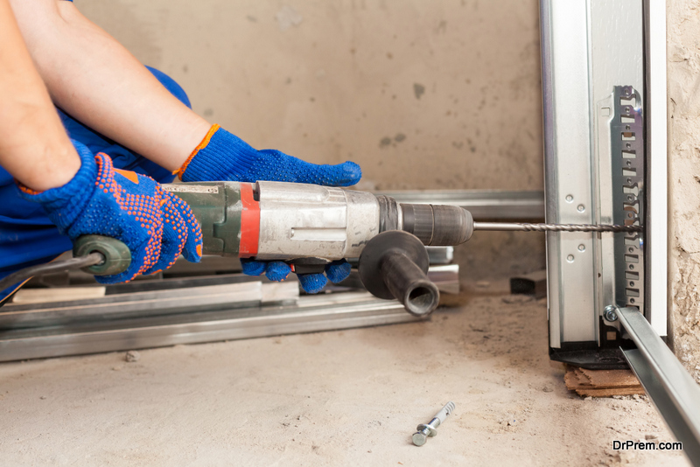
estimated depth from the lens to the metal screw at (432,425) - 692 millimeters
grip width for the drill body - 79 millimeters
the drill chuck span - 102 millimeters
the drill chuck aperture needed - 42 millimeters
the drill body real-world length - 320 millimeters
